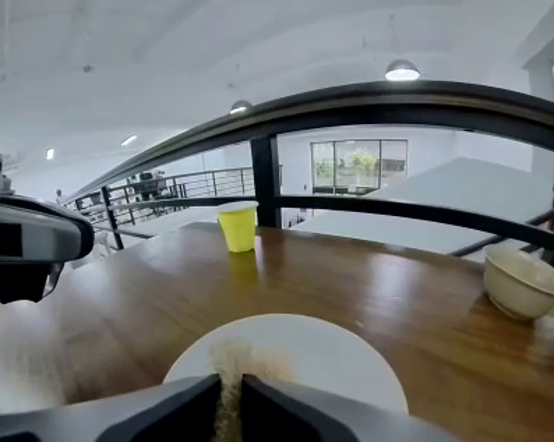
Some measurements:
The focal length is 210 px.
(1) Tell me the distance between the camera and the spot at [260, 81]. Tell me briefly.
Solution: The spot at [260, 81] sits 492.2 cm from the camera.
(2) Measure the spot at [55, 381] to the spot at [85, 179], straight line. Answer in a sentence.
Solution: The direct distance between the spot at [55, 381] and the spot at [85, 179] works out to 537.8 cm.
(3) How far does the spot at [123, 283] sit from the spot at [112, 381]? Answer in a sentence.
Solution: Going straight from the spot at [112, 381] to the spot at [123, 283] covers 19.6 cm.
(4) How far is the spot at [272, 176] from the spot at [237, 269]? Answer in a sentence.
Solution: A string stretched from the spot at [272, 176] to the spot at [237, 269] would measure 32.4 cm.
